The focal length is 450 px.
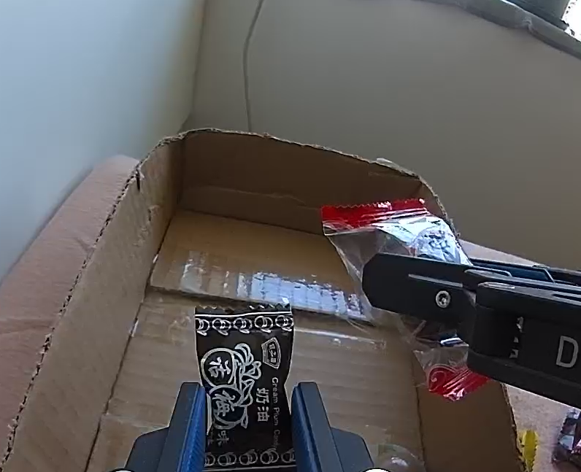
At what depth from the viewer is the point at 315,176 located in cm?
29.3

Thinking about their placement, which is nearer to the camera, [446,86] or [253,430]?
[253,430]

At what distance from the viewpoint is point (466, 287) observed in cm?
11.7

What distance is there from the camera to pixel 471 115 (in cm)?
67.4

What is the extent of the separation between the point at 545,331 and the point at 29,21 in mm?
272

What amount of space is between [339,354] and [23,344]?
0.553ft

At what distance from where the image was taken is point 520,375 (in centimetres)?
7.6

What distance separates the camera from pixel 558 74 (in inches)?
24.21

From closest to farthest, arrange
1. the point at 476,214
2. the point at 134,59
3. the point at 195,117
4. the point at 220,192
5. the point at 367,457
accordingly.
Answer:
the point at 367,457 < the point at 220,192 < the point at 134,59 < the point at 195,117 < the point at 476,214

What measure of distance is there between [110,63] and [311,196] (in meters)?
0.21

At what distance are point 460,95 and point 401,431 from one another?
0.59 metres

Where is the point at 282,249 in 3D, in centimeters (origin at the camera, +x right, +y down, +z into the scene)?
(-0.5, 0.8, 29.1)

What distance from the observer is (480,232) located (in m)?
0.80

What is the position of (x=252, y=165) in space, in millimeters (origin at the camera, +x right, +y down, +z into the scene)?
(-24, -46, 289)

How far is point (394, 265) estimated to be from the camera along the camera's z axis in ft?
0.47

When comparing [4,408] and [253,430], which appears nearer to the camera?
[253,430]

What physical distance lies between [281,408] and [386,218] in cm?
8.4

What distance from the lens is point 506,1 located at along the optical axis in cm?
56.9

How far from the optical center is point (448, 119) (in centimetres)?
68.0

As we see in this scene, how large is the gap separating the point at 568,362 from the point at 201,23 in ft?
2.23

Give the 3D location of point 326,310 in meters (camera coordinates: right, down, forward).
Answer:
(0.021, 0.043, 0.258)

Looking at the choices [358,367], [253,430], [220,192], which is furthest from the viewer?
[220,192]

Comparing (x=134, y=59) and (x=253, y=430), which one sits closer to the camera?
(x=253, y=430)
